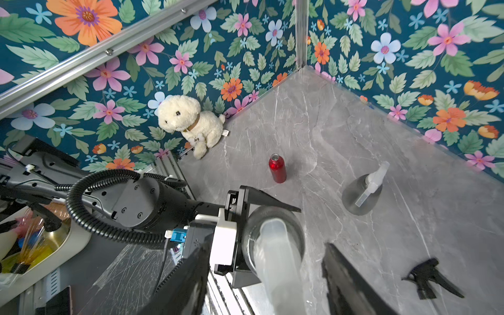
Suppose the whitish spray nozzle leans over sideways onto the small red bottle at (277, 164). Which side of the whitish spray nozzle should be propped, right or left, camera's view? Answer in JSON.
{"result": "left"}
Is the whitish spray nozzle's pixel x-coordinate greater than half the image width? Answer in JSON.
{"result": "yes"}
